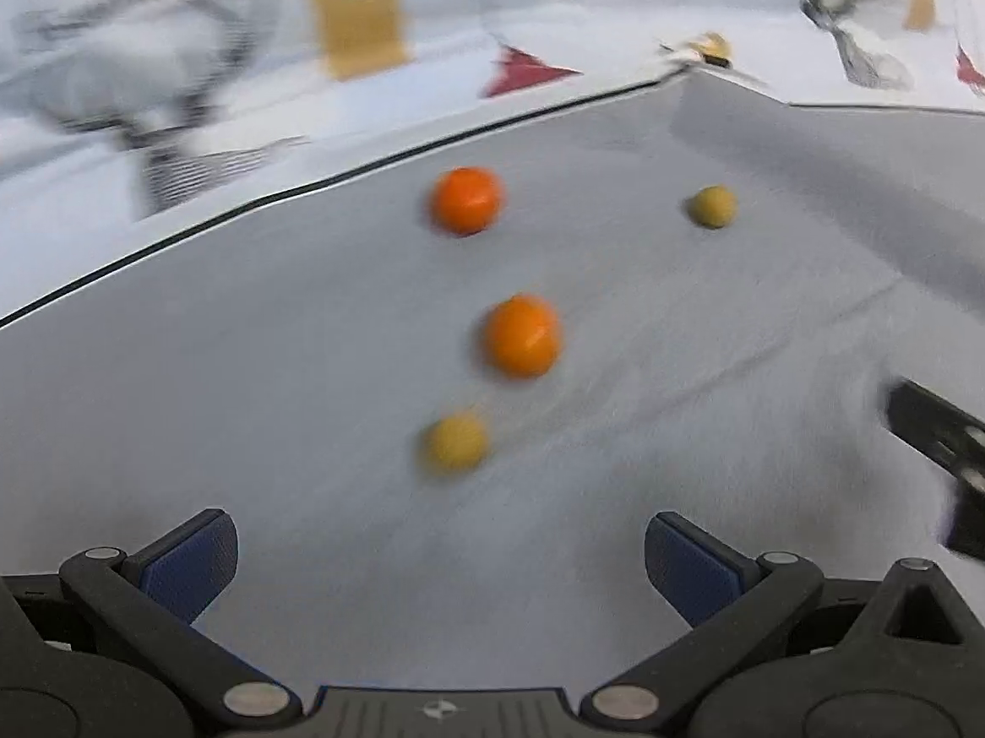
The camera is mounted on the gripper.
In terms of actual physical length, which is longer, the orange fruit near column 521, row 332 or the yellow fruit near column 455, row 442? the orange fruit
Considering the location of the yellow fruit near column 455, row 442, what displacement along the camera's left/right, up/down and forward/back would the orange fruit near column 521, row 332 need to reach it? left by 3.1 cm, down by 5.0 cm, back by 1.6 cm
